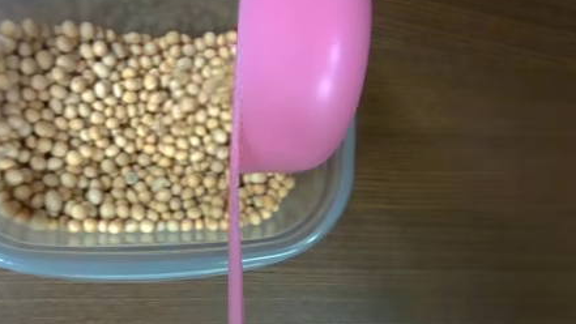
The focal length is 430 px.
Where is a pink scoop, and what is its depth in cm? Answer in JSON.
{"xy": [304, 18], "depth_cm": 9.5}
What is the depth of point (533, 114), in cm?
29.7
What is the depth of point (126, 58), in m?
0.20
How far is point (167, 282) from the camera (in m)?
0.23
